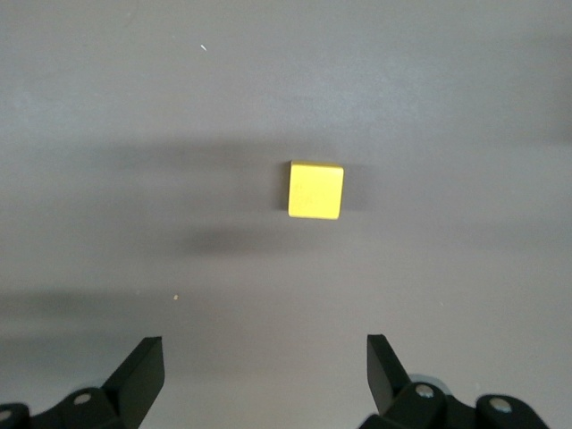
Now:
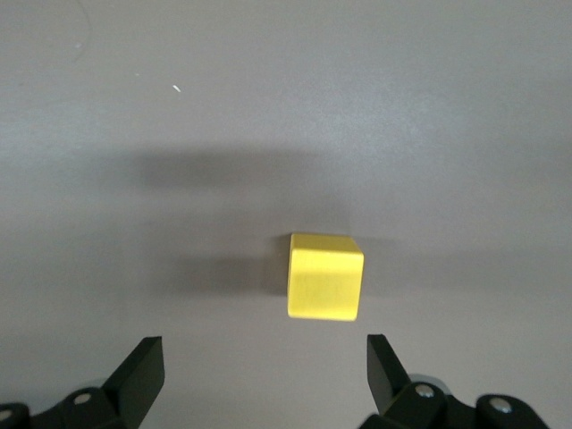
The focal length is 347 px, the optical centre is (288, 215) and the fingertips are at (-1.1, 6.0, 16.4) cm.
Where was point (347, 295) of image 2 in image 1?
[331, 199]
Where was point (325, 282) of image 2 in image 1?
[316, 189]
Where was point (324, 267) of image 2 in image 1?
[315, 178]
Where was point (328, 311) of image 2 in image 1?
[318, 211]
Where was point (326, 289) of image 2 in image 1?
[316, 194]
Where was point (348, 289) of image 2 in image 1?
[332, 194]
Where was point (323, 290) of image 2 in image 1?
[314, 195]
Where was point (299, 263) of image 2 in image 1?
[296, 174]
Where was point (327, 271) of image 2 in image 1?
[317, 180]
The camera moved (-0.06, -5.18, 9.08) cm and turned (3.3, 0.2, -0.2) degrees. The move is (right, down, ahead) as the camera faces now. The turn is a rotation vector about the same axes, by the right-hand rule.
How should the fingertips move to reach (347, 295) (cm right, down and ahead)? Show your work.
In image 1: (331, 199)
Lens distortion: small
With the camera's turn undone = (331, 199) rotated by (-3.3, -0.2, 0.2) degrees = (330, 219)
Shift in y = 219 - 295 = -76 px
Pixels from centre = 219 - 215 = 4 px
Depth = (focal length × move down - pixels from centre × move ahead) / shift = (347 × (-5.18) - 4 × 9.08) / (-76) = (-1797.46 - 36.32) / (-76) = -1833.78 / (-76) = 24.1 cm
Right of the camera = (x - centre x) × depth / focal length = (347 - 288) × 24.1 / 347 = 4.1 cm
Down from the camera = (y - centre y) × depth / focal length = (295 - 215) × 24.1 / 347 = 5.6 cm
Offset = (right, down, depth) - fingertips = (4.1, 5.6, 24.1) - (-1.1, 6.0, 16.4) = (5.2, -0.4, 7.7) cm
Is that point where the fingertips would close? no
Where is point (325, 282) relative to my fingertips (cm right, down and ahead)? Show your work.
In image 1: (316, 189)
Lens distortion: small
With the camera's turn undone = (316, 189) rotated by (-3.3, -0.2, 0.2) degrees = (315, 209)
Shift in y = 209 - 282 = -73 px
Pixels from centre = 209 - 215 = -6 px
Depth = (focal length × move down - pixels from centre × move ahead) / shift = (347 × (-5.18) - (-6) × 9.08) / (-73) = (-1797.46 - (-54.48)) / (-73) = -1742.98 / (-73) = 23.9 cm
Right of the camera = (x - centre x) × depth / focal length = (325 - 288) × 23.9 / 347 = 2.5 cm
Down from the camera = (y - centre y) × depth / focal length = (282 - 215) × 23.9 / 347 = 4.6 cm
Offset = (right, down, depth) - fingertips = (2.5, 4.6, 23.9) - (-1.1, 6.0, 16.4) = (3.6, -1.4, 7.5) cm
Is that point where the fingertips would close? no
